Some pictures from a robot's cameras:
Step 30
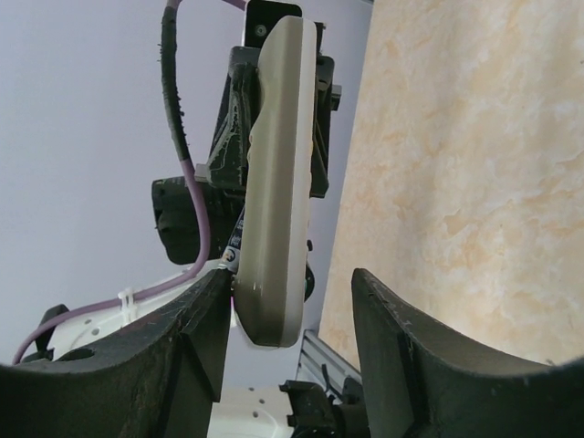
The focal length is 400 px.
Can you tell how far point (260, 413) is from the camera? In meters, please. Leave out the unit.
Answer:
0.449
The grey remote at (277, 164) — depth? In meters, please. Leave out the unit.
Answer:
0.134
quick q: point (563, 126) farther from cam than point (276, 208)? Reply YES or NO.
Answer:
YES.
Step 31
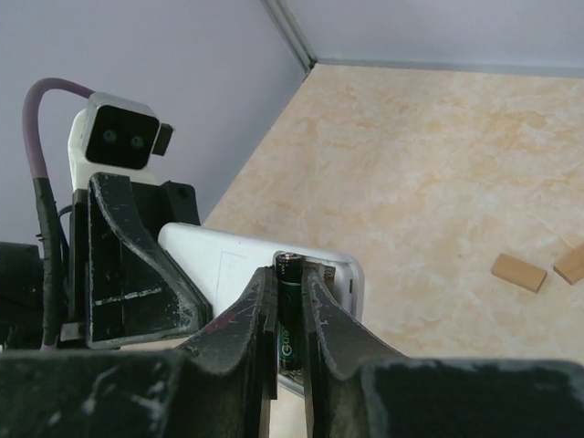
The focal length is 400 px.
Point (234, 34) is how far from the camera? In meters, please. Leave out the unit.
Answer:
0.760
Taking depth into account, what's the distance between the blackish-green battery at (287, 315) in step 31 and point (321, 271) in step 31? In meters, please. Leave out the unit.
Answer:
0.019
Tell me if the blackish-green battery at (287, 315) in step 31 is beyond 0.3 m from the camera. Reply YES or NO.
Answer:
NO.
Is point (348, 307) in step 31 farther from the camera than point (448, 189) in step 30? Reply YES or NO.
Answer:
NO.
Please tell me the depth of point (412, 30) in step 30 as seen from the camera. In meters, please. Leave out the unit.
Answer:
0.629
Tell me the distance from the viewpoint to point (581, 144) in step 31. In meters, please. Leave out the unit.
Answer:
0.483
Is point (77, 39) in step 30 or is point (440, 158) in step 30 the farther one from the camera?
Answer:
point (77, 39) in step 30
